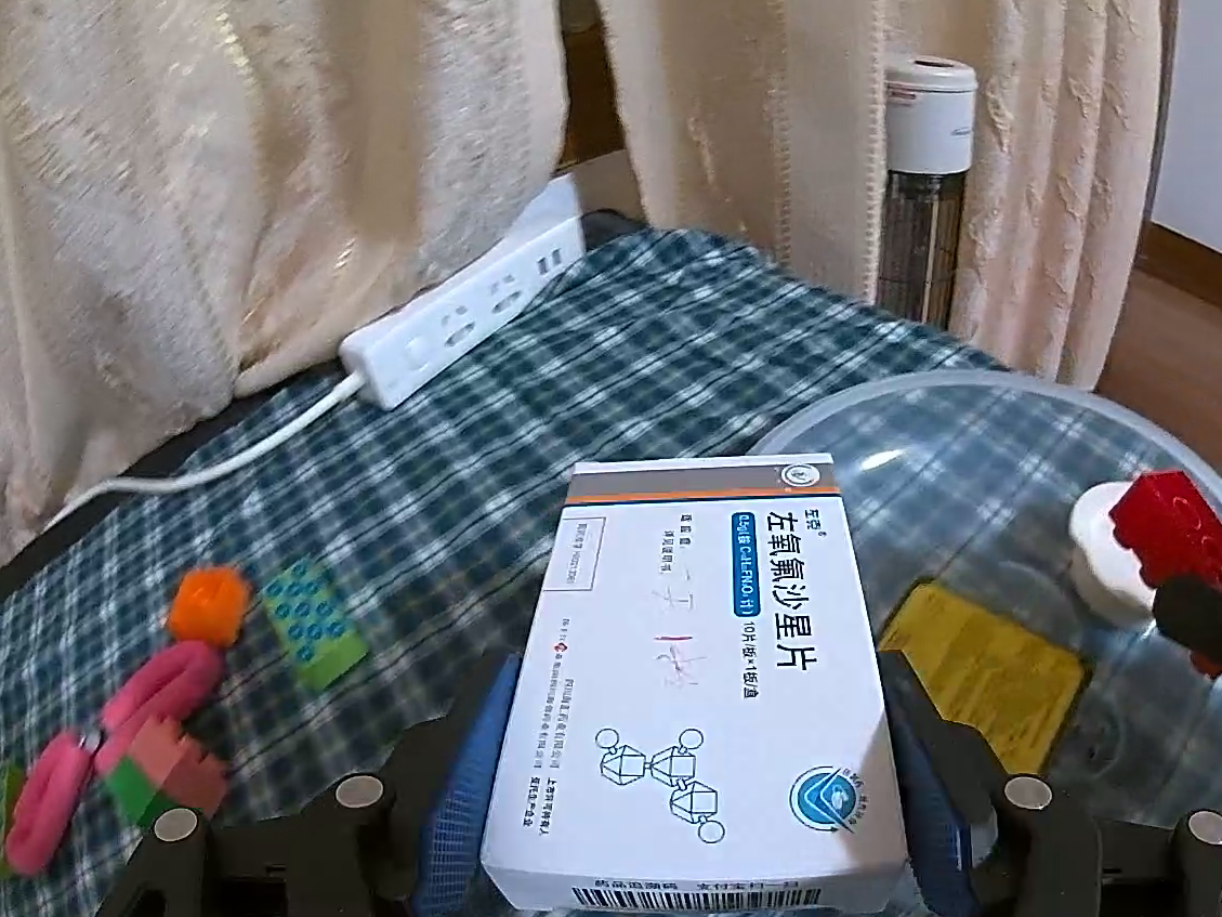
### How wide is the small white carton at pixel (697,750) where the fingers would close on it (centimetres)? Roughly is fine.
6cm

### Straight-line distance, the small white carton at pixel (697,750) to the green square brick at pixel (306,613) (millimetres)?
214mm

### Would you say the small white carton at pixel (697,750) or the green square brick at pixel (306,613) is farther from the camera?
the green square brick

